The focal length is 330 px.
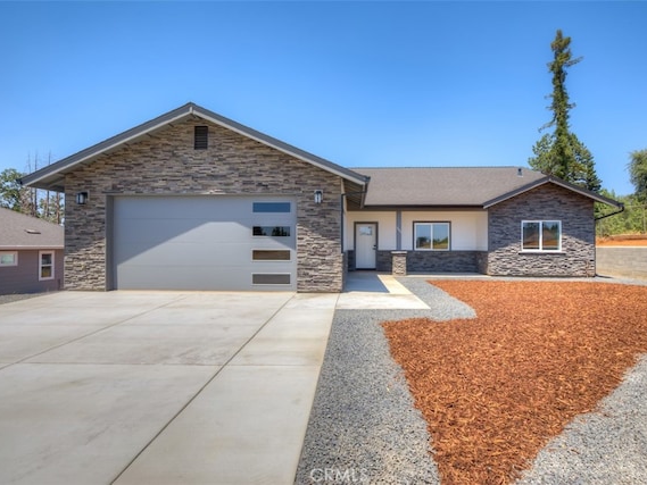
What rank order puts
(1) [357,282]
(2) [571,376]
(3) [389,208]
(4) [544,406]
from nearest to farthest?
(4) [544,406] → (2) [571,376] → (1) [357,282] → (3) [389,208]

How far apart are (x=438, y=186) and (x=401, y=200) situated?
9.57ft

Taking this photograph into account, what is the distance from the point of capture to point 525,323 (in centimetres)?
595

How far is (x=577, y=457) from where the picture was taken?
233cm

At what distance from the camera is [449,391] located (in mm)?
3357

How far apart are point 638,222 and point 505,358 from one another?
31939 millimetres

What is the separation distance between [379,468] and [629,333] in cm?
550

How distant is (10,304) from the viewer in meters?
8.06

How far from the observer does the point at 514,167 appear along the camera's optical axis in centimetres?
1981

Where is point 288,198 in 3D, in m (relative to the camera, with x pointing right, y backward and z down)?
(-1.03, -9.80, -1.32)

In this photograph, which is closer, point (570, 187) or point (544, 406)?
point (544, 406)

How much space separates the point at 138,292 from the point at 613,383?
35.3 ft

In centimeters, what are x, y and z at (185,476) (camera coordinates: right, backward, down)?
(-93, -225, 158)

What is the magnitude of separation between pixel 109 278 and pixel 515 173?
20308mm

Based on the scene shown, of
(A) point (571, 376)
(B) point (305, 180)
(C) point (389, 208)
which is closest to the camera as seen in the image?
(A) point (571, 376)

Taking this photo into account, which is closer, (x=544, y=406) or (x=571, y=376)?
(x=544, y=406)

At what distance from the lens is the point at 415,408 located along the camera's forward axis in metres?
3.07

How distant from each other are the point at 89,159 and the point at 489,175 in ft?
61.0

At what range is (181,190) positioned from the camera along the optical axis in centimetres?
984

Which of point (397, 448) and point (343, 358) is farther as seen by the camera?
point (343, 358)

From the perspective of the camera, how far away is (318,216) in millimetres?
9592

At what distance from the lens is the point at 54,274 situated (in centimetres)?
2077

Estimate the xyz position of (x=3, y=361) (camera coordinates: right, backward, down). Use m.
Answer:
(-4.14, -4.38, 1.55)
